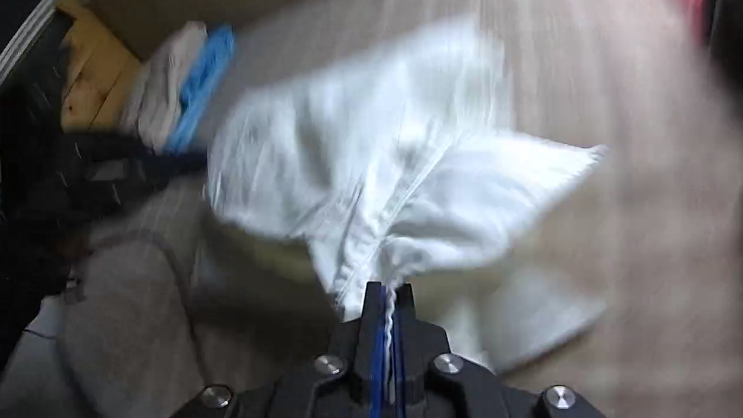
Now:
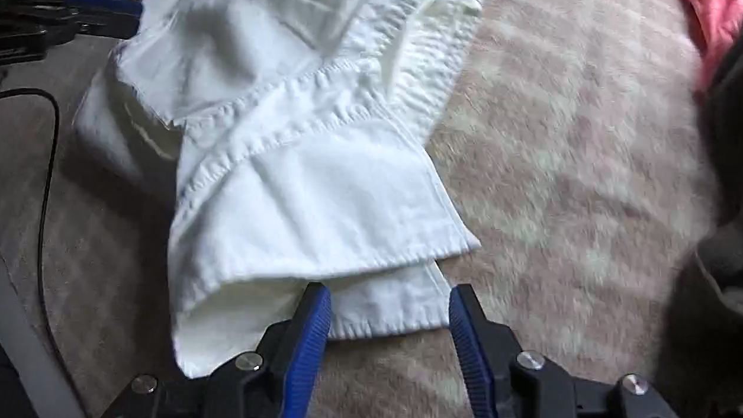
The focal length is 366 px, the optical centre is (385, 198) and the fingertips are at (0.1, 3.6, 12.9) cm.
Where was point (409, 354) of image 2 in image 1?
[564, 365]
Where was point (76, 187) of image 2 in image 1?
[216, 330]
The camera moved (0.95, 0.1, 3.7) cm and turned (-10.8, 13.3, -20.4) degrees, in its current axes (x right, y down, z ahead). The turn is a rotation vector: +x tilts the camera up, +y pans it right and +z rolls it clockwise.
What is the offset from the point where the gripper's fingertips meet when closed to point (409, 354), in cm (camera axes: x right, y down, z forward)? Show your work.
Same point in image 1: (564, 365)
Lens distortion: too large to triangulate
Depth by eye ≈ 14.5 cm
Right of the camera ≈ 1.0 cm
Down from the camera ≈ 6.6 cm
From the fingertips = (right, down, depth) − fingertips = (1.0, 6.6, 14.5) − (0.1, 3.6, 12.9) = (0.9, 3.0, 1.6) cm
If I closed now, would that point be between the fingertips? no
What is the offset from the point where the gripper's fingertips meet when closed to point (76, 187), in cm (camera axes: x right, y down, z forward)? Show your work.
Same point in image 1: (216, 330)
Lens distortion: too large to triangulate
Depth by eye ≈ 20.5 cm
Right of the camera ≈ -23.8 cm
Down from the camera ≈ -0.8 cm
From the fingertips = (right, down, depth) − fingertips = (-23.8, -0.8, 20.5) − (0.1, 3.6, 12.9) = (-23.9, -4.4, 7.6) cm
If I closed now, would that point be between the fingertips? no
